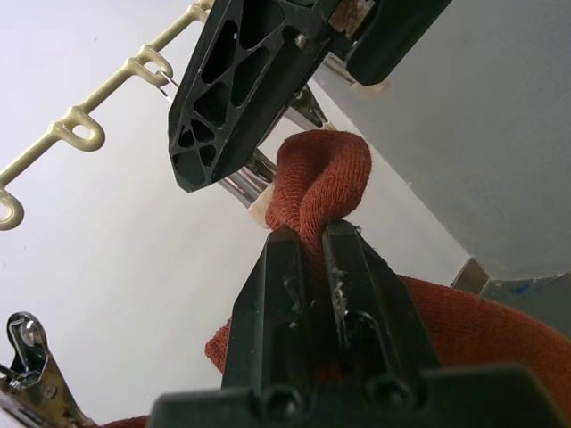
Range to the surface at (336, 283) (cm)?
around 7.1 centimeters
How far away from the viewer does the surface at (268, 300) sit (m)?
around 0.070 meters
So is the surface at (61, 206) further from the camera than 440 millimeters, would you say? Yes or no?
yes
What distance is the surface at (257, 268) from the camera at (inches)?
around 3.5 inches
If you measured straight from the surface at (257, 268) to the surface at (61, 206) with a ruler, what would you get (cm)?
around 78.4 centimeters
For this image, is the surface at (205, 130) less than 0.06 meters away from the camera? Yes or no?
no
